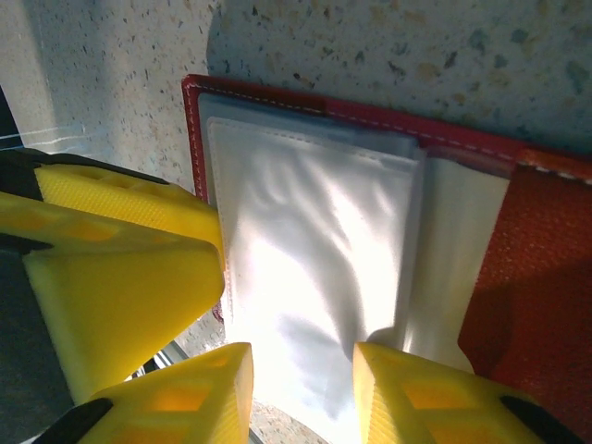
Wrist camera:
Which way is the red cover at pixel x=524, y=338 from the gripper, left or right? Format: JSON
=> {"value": "right"}
